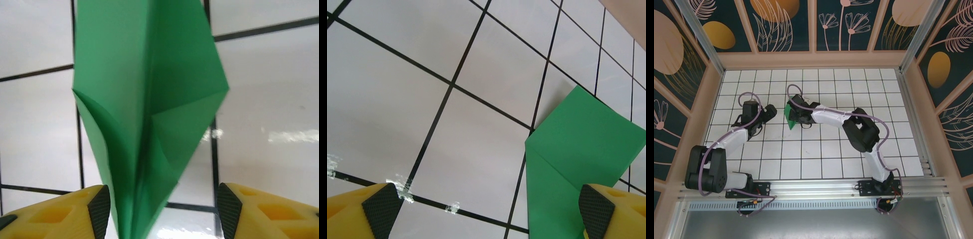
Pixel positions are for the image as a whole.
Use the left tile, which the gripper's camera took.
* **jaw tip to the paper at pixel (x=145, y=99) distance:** 61 millimetres
